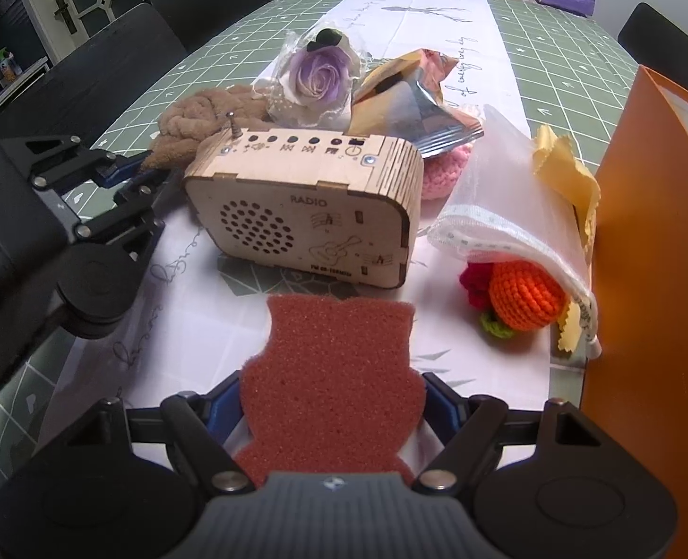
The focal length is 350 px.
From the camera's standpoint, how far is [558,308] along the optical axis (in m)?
0.140

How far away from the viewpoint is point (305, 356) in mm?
128

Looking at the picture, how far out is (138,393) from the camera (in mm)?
175

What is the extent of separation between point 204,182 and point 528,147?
207 millimetres

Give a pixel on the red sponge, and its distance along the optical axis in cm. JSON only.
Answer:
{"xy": [336, 364], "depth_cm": 12.6}

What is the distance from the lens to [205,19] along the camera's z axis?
1.647 feet

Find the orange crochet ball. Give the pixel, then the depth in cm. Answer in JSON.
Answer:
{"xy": [527, 297], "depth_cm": 14.2}

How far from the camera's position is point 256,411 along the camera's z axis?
114 mm

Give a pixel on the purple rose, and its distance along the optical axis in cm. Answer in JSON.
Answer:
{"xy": [314, 78], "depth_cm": 21.4}

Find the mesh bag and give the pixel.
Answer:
[506, 198]

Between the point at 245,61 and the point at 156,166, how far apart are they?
0.302 meters

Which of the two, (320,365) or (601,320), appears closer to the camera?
(320,365)

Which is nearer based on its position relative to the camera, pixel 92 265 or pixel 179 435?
pixel 179 435

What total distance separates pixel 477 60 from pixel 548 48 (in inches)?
7.04

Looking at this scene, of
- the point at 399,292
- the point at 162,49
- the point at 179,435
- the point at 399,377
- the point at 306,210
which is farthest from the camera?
the point at 162,49

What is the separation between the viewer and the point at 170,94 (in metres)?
0.381

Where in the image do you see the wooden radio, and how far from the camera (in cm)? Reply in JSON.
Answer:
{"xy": [303, 203], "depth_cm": 15.1}

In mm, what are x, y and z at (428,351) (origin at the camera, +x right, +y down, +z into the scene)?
(43, 36, 174)

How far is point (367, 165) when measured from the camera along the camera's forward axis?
143mm

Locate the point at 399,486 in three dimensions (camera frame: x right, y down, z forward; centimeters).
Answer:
(1.0, 3.6, 5.4)

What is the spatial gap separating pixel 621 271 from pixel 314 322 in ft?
0.520

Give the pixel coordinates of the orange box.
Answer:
[648, 260]

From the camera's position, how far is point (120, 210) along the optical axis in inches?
6.18
